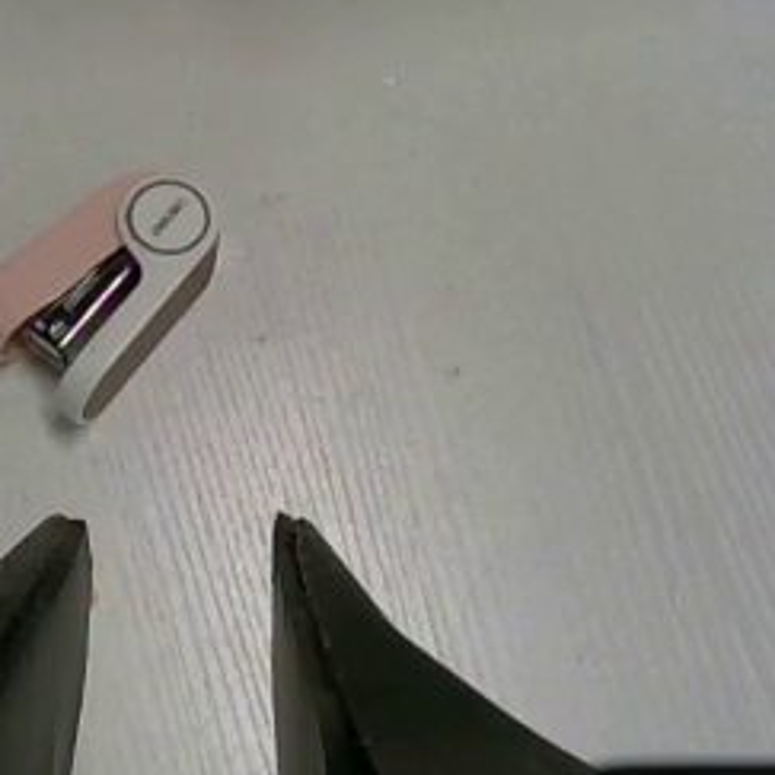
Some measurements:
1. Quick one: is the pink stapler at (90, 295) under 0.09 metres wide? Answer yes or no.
yes
